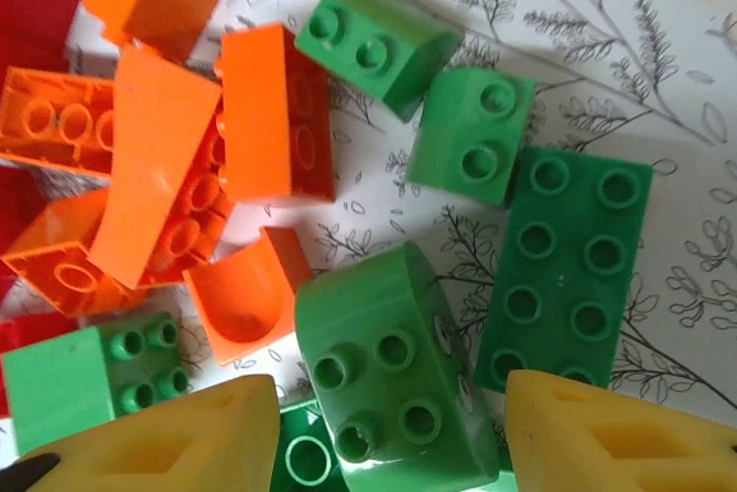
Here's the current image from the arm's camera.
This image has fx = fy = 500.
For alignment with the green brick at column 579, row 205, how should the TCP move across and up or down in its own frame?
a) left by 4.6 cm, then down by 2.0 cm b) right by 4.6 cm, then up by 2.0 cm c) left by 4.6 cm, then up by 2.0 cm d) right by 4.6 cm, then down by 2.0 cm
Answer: b)
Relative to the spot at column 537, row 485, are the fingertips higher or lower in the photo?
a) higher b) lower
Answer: a)
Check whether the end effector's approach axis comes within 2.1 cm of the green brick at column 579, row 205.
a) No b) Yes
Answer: a)
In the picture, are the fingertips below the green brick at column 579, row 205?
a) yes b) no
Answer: a)
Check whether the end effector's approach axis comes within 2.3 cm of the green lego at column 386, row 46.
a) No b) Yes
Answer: a)
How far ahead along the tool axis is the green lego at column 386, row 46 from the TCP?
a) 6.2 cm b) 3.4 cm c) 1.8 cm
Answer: a)
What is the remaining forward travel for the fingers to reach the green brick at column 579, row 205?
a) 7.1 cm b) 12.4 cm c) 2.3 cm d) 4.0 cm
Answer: d)
